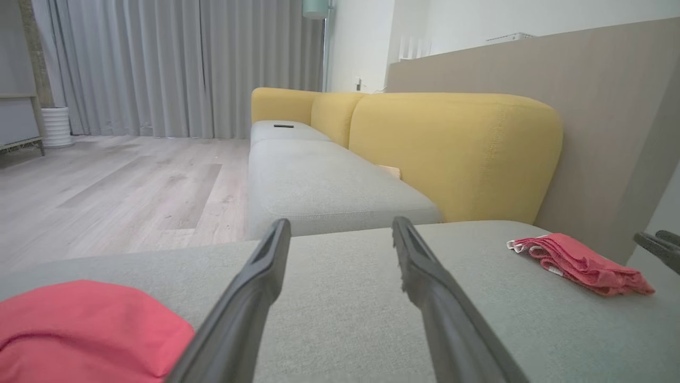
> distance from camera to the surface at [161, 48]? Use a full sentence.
The surface at [161, 48] appears at a camera distance of 2.904 m.
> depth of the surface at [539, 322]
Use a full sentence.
The distance between the camera and the surface at [539, 322] comes out to 0.313 m.
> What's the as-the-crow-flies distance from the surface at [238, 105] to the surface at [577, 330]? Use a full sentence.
The estimated distance from the surface at [577, 330] to the surface at [238, 105] is 3.767 m.
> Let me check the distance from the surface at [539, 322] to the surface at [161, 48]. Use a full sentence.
A string stretched from the surface at [539, 322] to the surface at [161, 48] would measure 3.981 m.
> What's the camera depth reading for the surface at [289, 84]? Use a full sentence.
In camera coordinates, the surface at [289, 84] has a depth of 3.476 m.
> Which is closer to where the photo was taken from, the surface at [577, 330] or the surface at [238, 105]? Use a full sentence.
When the surface at [577, 330] and the surface at [238, 105] are compared by distance to the camera, the closer is the surface at [577, 330].
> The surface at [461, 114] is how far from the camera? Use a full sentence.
The estimated depth of the surface at [461, 114] from the camera is 0.804 m.
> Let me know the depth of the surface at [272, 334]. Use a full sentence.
The surface at [272, 334] lies at roughly 0.265 m from the camera.
